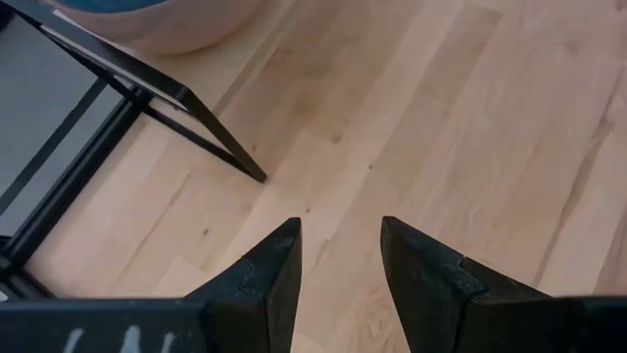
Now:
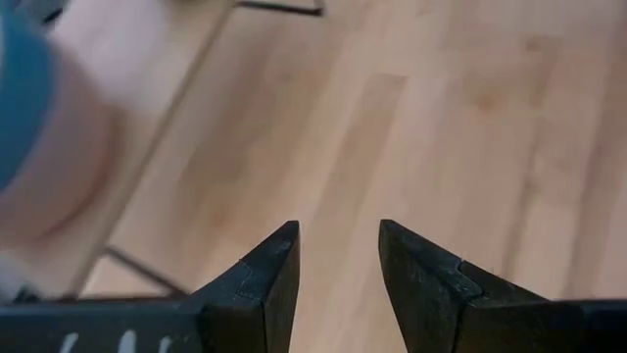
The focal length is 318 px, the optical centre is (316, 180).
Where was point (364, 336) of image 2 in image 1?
[440, 229]
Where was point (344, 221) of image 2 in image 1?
[429, 129]
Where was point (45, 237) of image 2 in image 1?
[189, 57]
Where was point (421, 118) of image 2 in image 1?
[511, 52]
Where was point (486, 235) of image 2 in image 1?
[561, 159]
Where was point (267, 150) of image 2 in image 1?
[357, 58]
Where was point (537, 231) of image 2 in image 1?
[607, 161]
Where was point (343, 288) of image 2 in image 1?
[423, 187]
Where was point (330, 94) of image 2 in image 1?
[425, 18]
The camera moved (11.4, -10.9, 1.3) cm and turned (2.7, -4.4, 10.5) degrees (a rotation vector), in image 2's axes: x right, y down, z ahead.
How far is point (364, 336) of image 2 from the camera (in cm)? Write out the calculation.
In image 1: (440, 229)
Lens distortion: small
With the camera's turn undone = (440, 229) rotated by (-2.7, 4.4, -10.5) degrees = (479, 220)
Parallax in y = 220 - 336 = -116 px
Pixels from centre = 220 - 180 = 40 px
Depth = (focal length * move down - pixels from centre * move ahead) / parallax = (318 * (-10.9) - 40 * 1.3) / (-116) = (-3466.2 - 52) / (-116) = -3518.2 / (-116) = 30.3 cm
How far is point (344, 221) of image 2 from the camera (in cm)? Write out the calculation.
In image 1: (429, 129)
Lens distortion: small
With the camera's turn undone = (429, 129) rotated by (-2.7, 4.4, -10.5) degrees = (446, 121)
Parallax in x = 446 - 344 = 102 px
Pixels from centre = 446 - 316 = 130 px
Depth = (focal length * move right - pixels from centre * move ahead) / parallax = (318 * 11.4 - 130 * 1.3) / 102 = (3625.2 - 169) / 102 = 3456.2 / 102 = 33.9 cm
